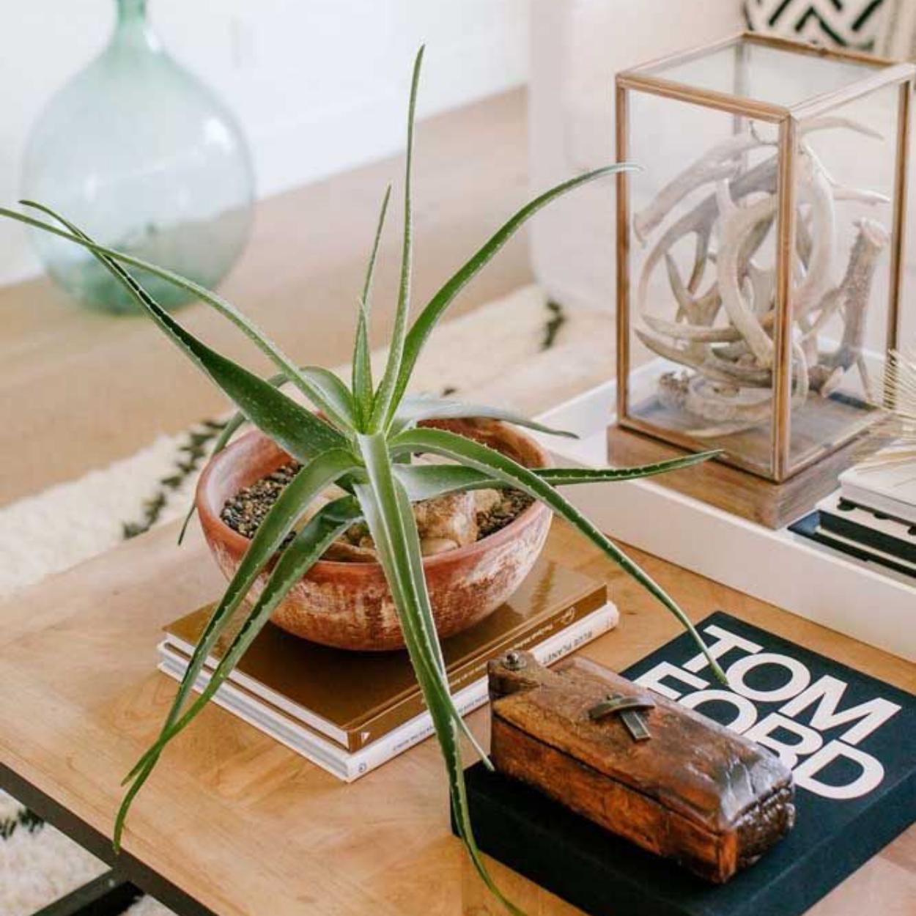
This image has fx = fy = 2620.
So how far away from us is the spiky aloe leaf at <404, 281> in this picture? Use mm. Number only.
2307

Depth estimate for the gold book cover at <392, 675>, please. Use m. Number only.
2.363

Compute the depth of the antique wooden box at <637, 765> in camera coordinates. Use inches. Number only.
83.0

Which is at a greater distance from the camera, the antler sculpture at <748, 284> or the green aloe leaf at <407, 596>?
antler sculpture

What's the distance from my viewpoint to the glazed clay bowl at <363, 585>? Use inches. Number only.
90.4

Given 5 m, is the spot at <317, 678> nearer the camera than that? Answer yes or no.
Yes

